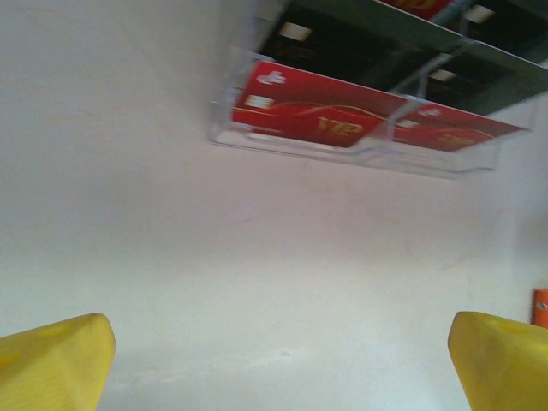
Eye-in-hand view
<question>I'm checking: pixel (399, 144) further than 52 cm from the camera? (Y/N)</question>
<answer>N</answer>
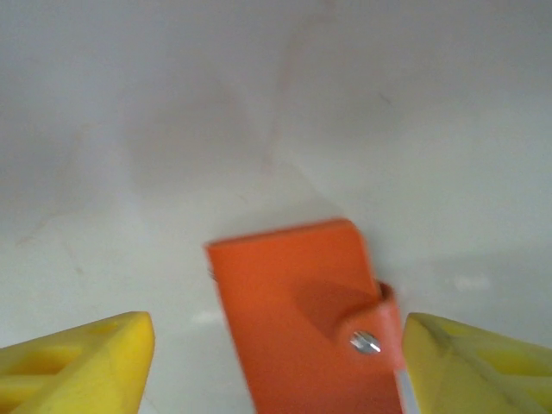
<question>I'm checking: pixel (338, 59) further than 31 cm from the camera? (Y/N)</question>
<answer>N</answer>
